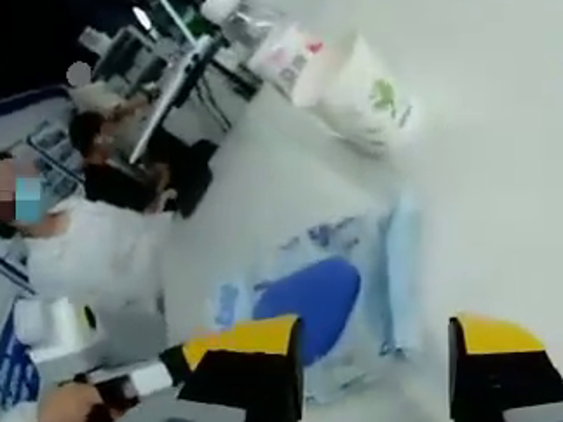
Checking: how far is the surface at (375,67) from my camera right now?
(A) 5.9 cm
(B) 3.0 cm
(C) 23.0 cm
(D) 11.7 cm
C
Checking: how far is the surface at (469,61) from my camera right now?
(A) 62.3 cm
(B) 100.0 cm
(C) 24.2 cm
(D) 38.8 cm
C
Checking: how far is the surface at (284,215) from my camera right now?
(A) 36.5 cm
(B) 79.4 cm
A
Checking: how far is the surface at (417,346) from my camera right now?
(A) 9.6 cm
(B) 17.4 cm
B
